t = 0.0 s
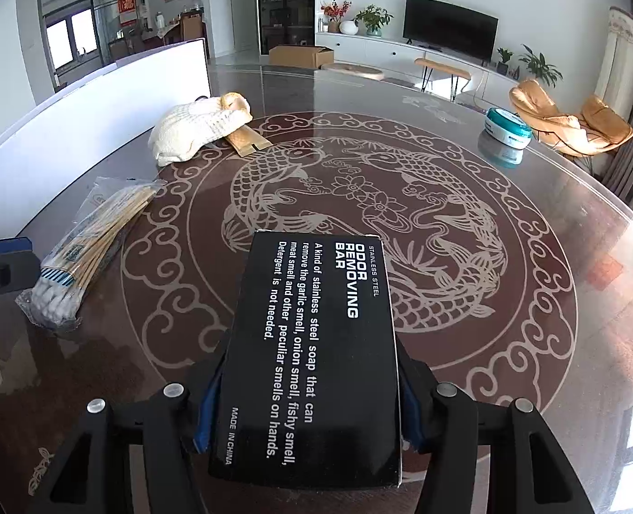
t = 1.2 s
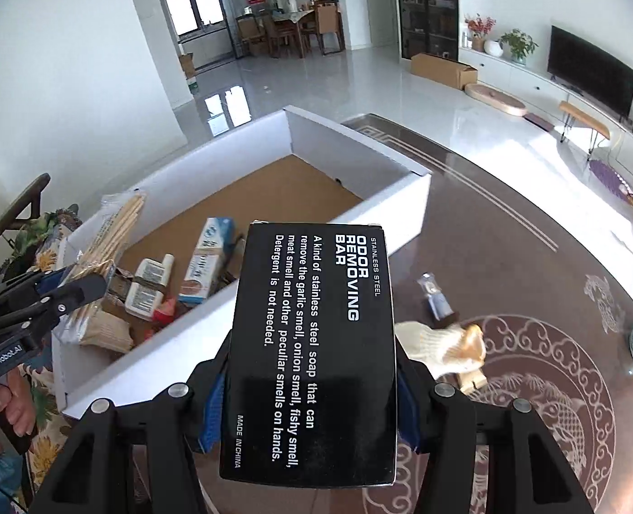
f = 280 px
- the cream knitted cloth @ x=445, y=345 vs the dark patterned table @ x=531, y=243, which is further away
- The dark patterned table
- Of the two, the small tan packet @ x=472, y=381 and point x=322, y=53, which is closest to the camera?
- The small tan packet @ x=472, y=381
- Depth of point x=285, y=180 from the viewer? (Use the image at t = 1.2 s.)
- 0.48 m
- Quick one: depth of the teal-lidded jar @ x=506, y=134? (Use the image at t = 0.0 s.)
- 0.28 m
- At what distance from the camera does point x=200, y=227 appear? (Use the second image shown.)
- 0.43 m
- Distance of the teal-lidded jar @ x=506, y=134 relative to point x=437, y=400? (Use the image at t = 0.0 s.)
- 0.37 m
